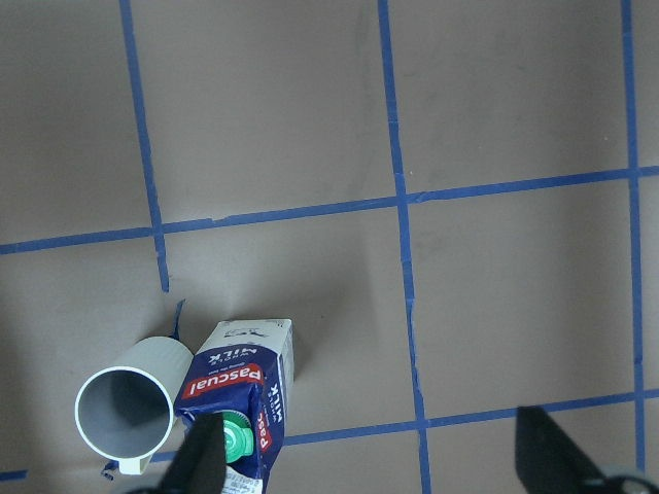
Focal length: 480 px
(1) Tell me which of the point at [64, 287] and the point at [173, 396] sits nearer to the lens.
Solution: The point at [173, 396] is in front.
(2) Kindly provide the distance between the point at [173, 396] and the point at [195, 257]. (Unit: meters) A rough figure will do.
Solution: Approximately 0.14 metres.
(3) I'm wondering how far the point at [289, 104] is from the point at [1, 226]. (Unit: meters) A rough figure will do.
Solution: 0.31 metres or so.
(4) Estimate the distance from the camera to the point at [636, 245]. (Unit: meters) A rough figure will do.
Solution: Roughly 0.49 metres.
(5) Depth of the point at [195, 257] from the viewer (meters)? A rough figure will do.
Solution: About 0.48 metres from the camera.
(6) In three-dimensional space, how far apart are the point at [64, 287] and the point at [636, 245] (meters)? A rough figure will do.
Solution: I'd say 0.59 metres.
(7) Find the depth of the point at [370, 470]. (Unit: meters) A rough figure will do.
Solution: The camera is 0.51 metres from the point at [370, 470].
